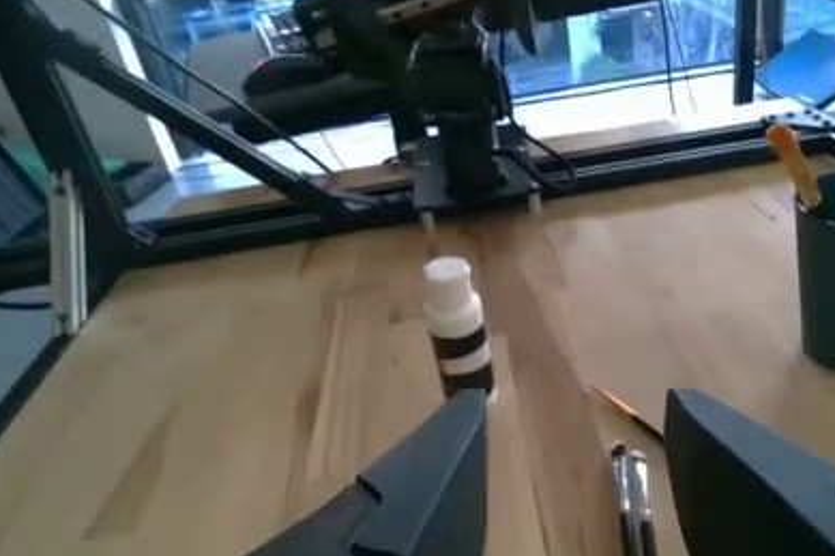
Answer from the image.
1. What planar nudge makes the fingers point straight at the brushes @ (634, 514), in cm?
right 5, down 17
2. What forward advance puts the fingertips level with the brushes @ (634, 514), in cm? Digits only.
20
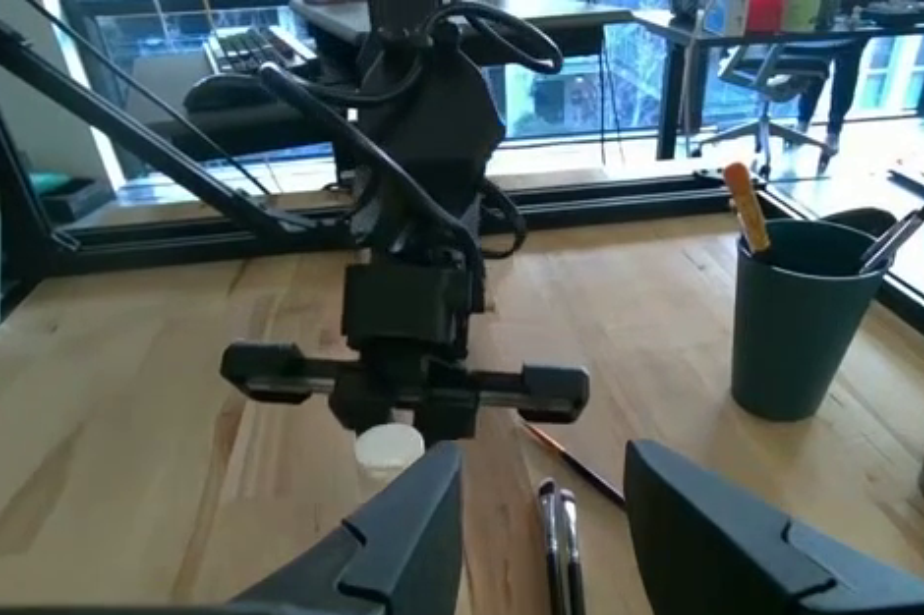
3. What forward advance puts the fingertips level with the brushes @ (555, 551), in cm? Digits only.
17
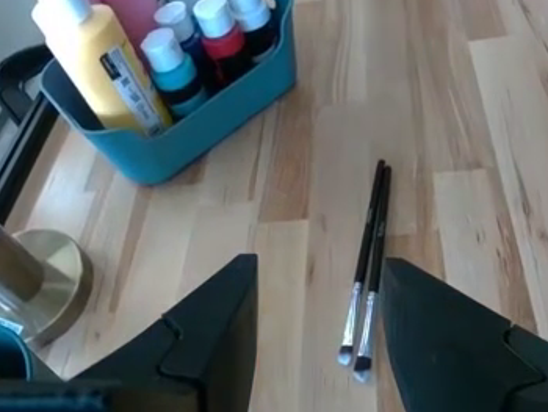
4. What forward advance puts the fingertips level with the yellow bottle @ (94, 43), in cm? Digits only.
25
